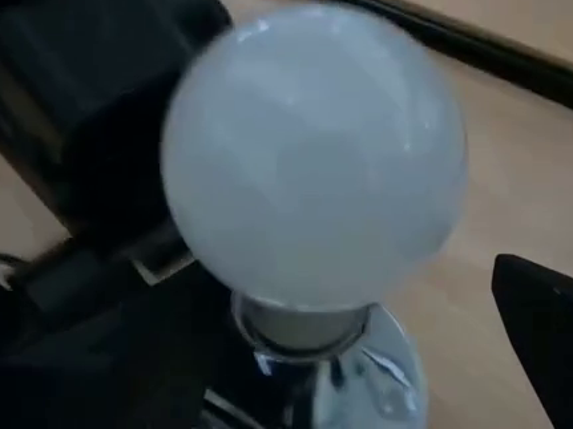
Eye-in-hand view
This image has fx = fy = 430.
[INFO] offset from gripper axis to the white frosted lightbulb seen at <313, 162>: Left 12 mm, then up 36 mm.
